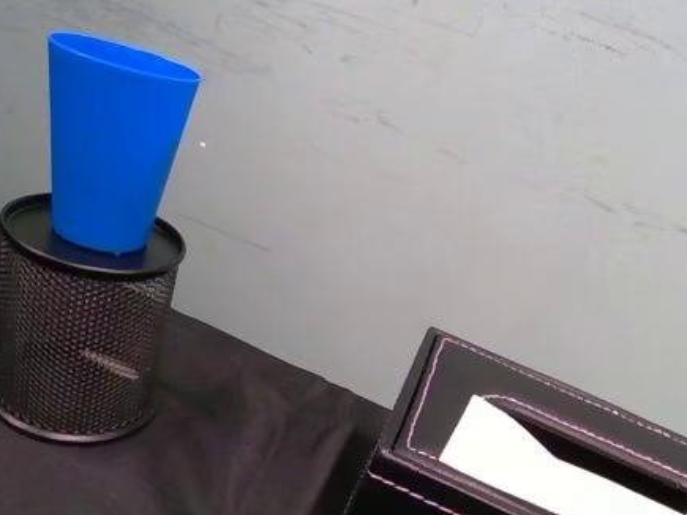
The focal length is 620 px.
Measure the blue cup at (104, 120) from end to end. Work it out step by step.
Actual size: about 9.5 cm
Endpoints: (67, 240), (129, 45)
Size in pixels = sqrt((129 - 67)^2 + (240 - 45)^2) = 205 px
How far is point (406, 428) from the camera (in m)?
0.231
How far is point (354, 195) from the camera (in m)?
0.683
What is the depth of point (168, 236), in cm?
31.7
